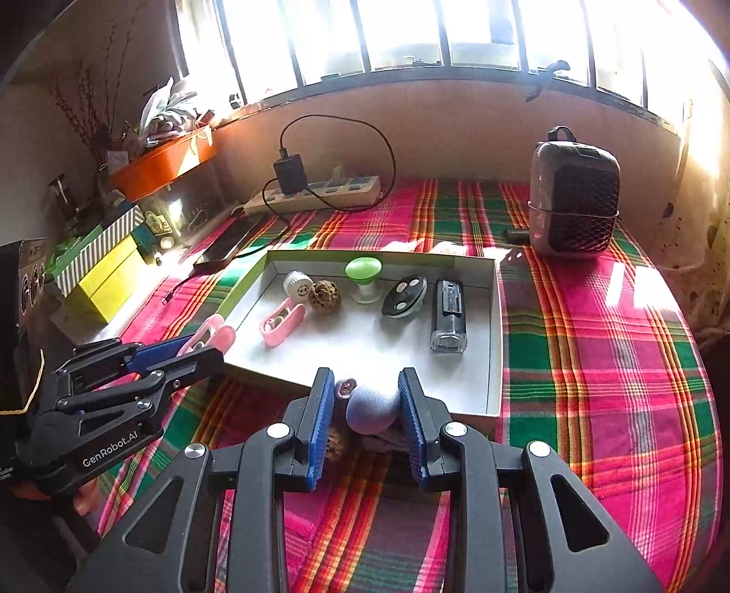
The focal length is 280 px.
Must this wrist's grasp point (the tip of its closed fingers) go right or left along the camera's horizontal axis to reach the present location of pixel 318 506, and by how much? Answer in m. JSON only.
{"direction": "left", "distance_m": 0.029}

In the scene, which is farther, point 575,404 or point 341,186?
point 341,186

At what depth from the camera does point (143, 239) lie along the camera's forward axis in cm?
49.1

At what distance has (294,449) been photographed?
0.243 feet

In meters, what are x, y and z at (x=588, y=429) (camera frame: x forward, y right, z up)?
(0.135, 0.158, -0.086)

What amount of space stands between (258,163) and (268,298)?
41.1cm

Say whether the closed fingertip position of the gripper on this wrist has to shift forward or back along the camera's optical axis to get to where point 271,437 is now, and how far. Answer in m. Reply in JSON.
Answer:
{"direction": "back", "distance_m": 0.056}

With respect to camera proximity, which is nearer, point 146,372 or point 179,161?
point 146,372

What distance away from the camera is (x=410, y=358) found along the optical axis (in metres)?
0.21

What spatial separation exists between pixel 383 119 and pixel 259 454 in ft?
1.71

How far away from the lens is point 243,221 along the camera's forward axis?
460mm

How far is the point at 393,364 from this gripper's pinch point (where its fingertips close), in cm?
8.4

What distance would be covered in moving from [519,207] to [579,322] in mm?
238

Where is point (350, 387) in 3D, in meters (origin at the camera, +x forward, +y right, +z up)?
(0.125, -0.006, -0.037)

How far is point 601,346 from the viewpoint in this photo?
176 millimetres

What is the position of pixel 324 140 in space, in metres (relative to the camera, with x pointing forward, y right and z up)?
(0.475, -0.076, 0.323)

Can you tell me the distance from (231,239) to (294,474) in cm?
42.0

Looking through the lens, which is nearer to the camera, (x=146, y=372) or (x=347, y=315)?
(x=146, y=372)

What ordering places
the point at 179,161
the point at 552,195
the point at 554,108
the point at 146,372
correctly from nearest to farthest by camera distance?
the point at 146,372, the point at 552,195, the point at 554,108, the point at 179,161

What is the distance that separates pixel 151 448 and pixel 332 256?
10.33 inches

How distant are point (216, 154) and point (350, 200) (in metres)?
0.38

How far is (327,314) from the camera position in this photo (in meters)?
0.26

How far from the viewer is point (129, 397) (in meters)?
0.10

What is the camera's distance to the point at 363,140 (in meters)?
0.46

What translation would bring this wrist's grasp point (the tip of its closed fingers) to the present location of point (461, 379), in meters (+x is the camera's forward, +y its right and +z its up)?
(0.060, 0.070, -0.016)

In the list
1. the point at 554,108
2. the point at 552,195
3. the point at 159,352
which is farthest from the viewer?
the point at 554,108

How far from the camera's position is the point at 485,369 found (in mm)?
191
